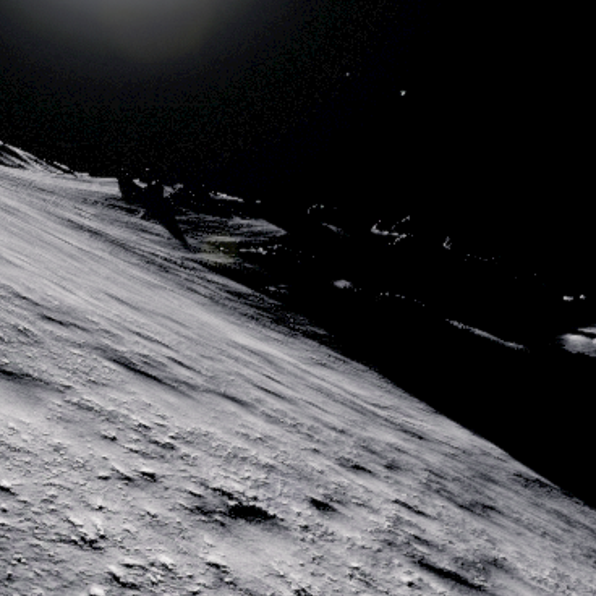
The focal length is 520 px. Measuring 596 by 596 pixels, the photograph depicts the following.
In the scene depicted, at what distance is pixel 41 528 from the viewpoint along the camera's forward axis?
2.23 m

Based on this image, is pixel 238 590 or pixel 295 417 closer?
pixel 238 590

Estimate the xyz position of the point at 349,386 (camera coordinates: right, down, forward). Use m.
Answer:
(1.78, 3.28, 18.82)

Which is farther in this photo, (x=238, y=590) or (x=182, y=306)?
(x=182, y=306)

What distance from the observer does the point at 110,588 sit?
6.93 ft

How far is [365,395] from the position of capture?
18491 millimetres

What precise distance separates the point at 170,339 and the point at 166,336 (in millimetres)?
151

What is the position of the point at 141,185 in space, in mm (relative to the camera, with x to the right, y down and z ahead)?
(-19769, -13774, 65035)

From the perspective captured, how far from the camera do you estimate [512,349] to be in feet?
103

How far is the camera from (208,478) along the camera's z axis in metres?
4.03

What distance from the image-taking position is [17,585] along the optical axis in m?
1.83

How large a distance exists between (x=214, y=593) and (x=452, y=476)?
10038 millimetres

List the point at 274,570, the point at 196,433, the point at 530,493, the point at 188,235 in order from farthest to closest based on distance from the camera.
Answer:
the point at 188,235 → the point at 530,493 → the point at 196,433 → the point at 274,570

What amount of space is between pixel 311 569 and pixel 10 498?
2078 mm

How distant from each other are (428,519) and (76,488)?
5.28 metres

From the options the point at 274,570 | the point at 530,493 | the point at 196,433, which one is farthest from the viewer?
the point at 530,493

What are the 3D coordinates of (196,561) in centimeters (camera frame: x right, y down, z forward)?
(-57, 148, 272)

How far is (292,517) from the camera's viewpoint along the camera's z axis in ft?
13.8

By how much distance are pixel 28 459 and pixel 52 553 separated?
83 centimetres

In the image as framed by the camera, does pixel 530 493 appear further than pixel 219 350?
Yes

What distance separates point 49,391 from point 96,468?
48.3 inches

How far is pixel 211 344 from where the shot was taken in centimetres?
1250

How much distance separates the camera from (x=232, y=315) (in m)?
21.9
